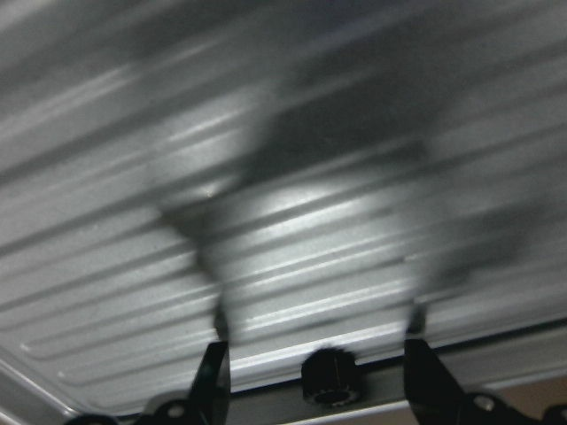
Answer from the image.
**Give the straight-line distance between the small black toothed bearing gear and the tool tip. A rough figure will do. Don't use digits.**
Ten millimetres.

